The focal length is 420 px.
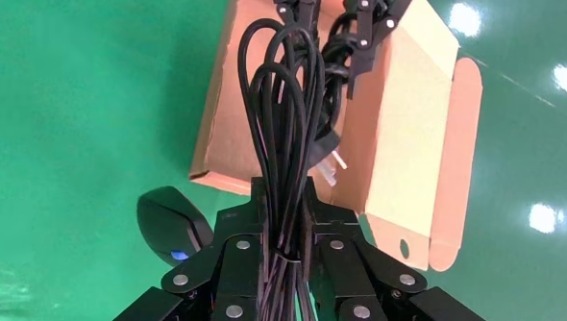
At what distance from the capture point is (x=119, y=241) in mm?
359

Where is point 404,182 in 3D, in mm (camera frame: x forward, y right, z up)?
(514, 144, -27)

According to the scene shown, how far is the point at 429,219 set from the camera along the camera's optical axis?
535mm

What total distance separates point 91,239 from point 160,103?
0.450 feet

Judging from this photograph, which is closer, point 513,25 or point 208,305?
point 208,305

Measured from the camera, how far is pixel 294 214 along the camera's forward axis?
0.142 metres

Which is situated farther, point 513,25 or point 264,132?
point 513,25

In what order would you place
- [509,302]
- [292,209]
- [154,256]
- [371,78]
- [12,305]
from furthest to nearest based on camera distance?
[509,302] > [371,78] > [154,256] > [12,305] > [292,209]

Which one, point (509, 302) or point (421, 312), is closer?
point (421, 312)

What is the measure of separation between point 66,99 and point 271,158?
0.916 feet

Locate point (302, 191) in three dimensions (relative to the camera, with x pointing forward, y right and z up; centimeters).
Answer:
(14.3, 0.6, -1.1)

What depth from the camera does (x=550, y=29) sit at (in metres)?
0.736

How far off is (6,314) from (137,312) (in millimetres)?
309

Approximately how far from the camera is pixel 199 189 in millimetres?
400

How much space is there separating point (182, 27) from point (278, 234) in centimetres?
32.0

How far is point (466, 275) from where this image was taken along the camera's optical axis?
60.0 cm

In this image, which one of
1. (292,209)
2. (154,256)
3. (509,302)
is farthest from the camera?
(509,302)

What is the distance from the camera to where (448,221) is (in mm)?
561

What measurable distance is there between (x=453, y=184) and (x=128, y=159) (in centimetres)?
41.7

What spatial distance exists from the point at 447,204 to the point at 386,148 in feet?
0.437

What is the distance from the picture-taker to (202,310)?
0.099m

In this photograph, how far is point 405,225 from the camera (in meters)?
0.512

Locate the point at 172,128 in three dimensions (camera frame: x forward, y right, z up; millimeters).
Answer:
(391, -105, 30)
